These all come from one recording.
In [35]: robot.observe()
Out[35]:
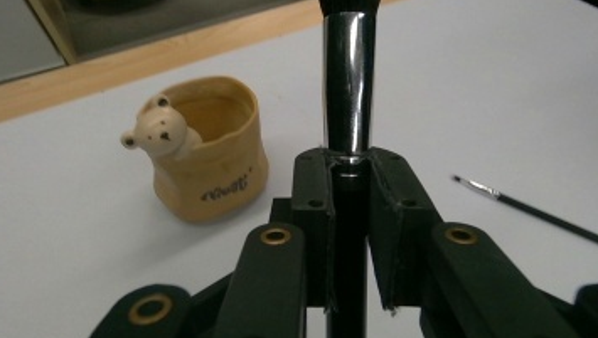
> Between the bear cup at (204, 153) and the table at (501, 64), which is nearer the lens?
bear cup
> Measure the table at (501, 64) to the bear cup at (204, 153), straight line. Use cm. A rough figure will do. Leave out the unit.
34
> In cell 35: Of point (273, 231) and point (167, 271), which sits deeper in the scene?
point (167, 271)
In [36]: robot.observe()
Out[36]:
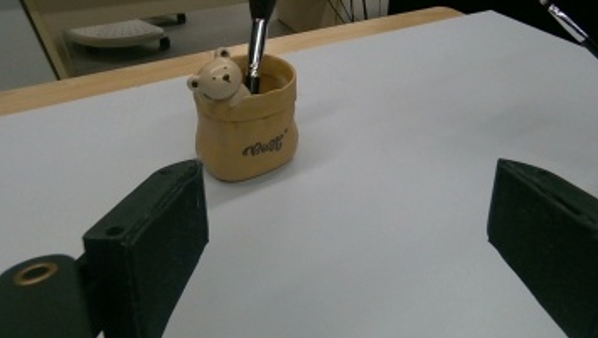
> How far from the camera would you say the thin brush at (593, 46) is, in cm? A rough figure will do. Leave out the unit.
22
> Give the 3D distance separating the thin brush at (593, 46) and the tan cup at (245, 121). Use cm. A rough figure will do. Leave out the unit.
23
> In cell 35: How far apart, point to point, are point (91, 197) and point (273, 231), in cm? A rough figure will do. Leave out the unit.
27
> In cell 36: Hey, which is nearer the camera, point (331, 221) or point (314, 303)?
point (314, 303)
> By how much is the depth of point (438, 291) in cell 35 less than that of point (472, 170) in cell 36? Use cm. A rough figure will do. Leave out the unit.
25
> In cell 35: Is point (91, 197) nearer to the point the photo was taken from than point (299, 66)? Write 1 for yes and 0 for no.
1
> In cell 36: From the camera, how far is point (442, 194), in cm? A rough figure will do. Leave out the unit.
29
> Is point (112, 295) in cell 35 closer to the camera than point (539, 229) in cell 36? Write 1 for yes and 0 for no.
0
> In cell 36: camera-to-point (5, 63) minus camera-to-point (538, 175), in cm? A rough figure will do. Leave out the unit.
111
